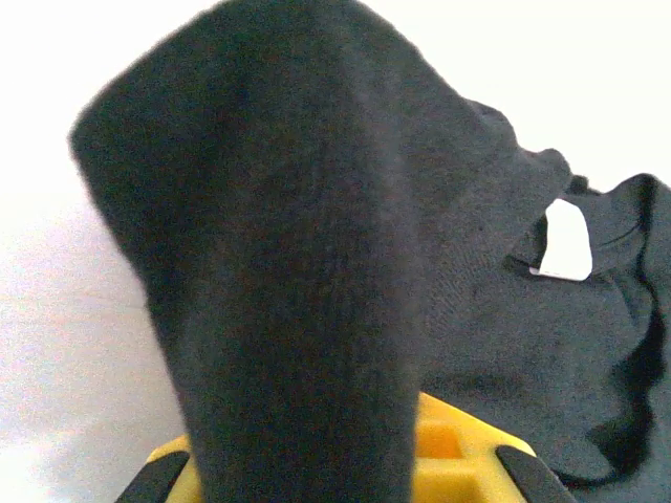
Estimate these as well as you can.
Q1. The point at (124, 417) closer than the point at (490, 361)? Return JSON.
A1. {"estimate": true}

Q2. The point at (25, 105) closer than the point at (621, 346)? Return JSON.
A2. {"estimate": true}

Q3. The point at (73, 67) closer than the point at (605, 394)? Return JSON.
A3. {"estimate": true}

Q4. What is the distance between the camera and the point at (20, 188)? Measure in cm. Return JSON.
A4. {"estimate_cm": 9.0}

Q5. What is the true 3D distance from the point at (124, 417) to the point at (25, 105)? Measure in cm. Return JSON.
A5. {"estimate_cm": 7.6}

